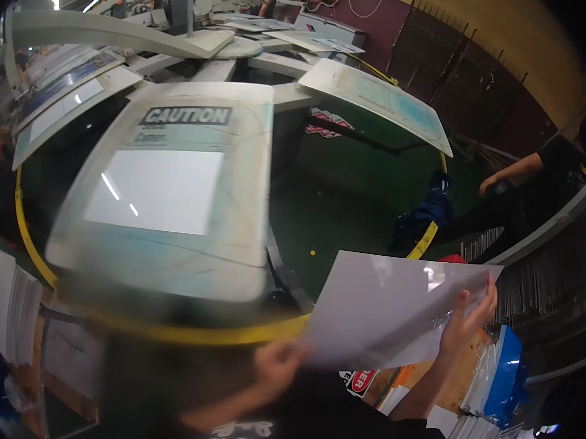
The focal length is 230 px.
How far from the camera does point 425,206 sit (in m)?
0.874

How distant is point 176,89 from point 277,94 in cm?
43.8

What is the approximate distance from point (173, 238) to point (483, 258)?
6.648 ft

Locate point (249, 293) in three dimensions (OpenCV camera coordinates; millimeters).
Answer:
(-80, 138, 398)

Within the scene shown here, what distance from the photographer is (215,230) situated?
45.2 centimetres

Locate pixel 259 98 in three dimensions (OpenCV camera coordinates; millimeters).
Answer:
(-117, -449, 743)

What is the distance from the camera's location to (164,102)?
66.9 cm

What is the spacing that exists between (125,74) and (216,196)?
110.9cm

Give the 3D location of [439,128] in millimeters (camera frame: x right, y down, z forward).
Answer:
(860, -531, 1027)

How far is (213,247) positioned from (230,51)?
112.6 cm

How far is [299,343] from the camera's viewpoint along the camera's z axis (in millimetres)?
255

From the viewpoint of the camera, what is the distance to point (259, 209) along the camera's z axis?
1.653 ft

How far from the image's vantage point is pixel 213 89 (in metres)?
0.755

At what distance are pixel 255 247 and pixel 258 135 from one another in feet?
1.198

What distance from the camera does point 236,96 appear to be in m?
0.739

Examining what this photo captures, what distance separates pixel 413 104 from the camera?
1116 mm

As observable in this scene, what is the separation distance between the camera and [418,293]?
25.2 centimetres
